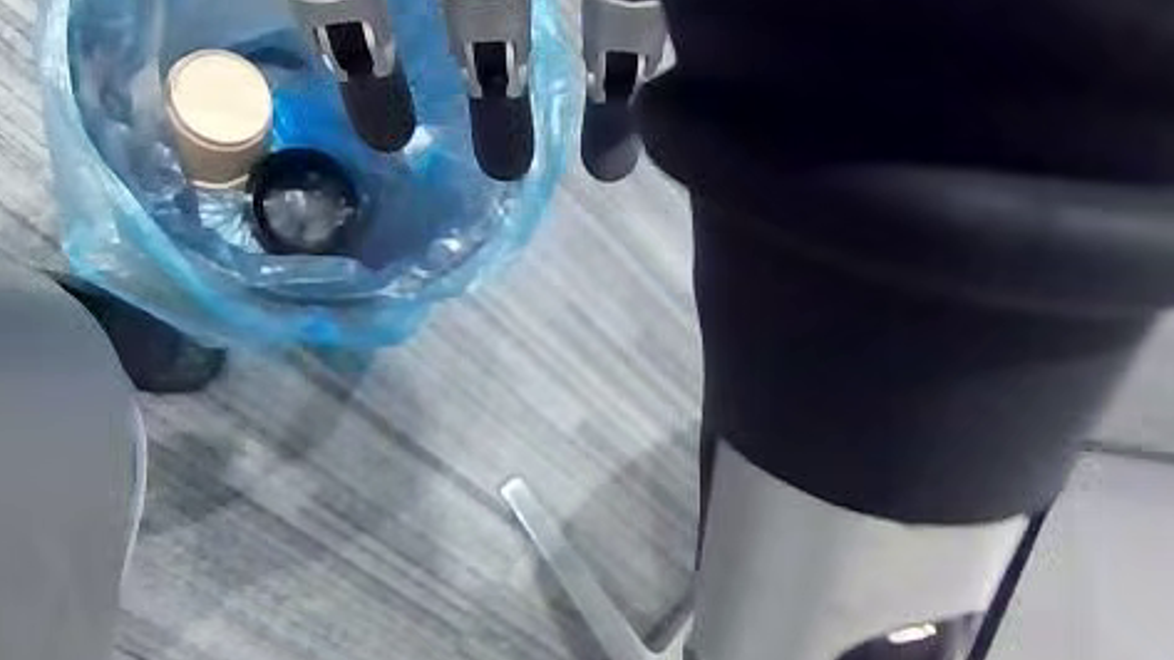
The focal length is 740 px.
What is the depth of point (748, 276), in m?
0.07
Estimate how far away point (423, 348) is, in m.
0.62
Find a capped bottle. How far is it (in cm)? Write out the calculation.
Location: (224, 110)
Opposite edges: (217, 50), (217, 187)
Span in the image = 187 - 50 = 137 px
Real span ≈ 8.6 cm
Depth = focal length × real span / span in the image = 740 × 8.6 / 137 = 46.5 cm
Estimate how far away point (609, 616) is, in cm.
69.0
